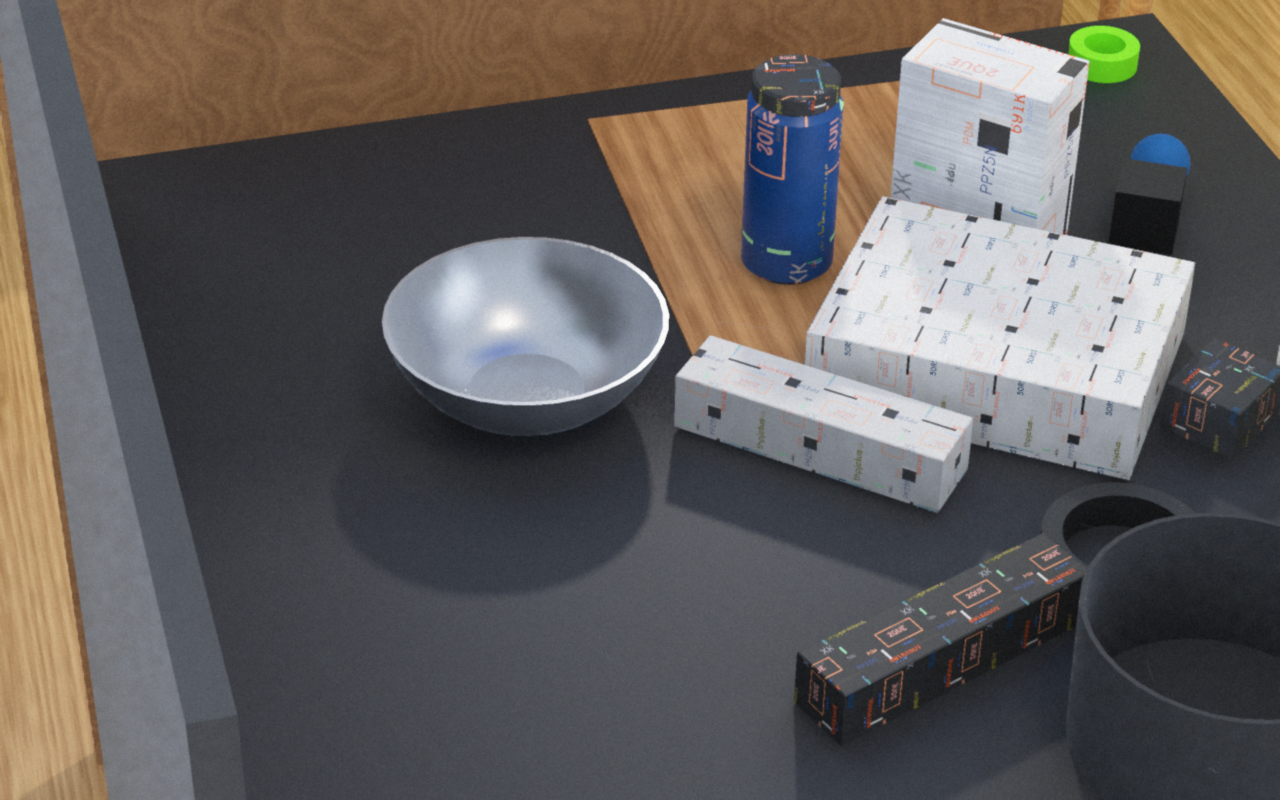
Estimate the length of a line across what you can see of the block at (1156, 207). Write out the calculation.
Physical size ≈ 4.6 cm
Edge pixels: (1114, 201), (1180, 211)
Apparent size = √((1180 − 1114)² + (211 − 201)²) = 67 px
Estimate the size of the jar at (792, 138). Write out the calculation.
Physical size ≈ 15.7 cm
Edge pixels: (786, 284), (797, 55)
Apparent size = √((797 − 786)² + (284 − 55)²) = 229 px
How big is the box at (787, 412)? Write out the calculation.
Physical size ≈ 19.0 cm
Edge pixels: (676, 377), (966, 468)
Apparent size = √((966 − 676)² + (468 − 377)²) = 304 px
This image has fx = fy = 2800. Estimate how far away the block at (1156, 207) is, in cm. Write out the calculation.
Depth = focal length × physical size ÷ apparent size = 2800 × 4.6 ÷ 67 = 192.2 cm
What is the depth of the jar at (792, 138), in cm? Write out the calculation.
Depth = focal length × physical size ÷ apparent size = 2800 × 15.7 ÷ 229 = 192.0 cm
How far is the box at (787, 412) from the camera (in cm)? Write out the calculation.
Depth = focal length × physical size ÷ apparent size = 2800 × 19.0 ÷ 304 = 175.0 cm
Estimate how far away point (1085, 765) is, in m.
1.541
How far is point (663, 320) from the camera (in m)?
1.779
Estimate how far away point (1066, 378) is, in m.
1.735
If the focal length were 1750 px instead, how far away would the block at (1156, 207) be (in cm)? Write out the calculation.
Depth = focal length × physical size ÷ apparent size = 1750 × 4.6 ÷ 67 = 120.1 cm
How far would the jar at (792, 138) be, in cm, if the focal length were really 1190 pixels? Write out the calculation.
Depth = focal length × physical size ÷ apparent size = 1190 × 15.7 ÷ 229 = 81.6 cm
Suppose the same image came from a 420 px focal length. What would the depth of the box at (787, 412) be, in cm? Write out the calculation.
Depth = focal length × physical size ÷ apparent size = 420 × 19.0 ÷ 304 = 26.2 cm
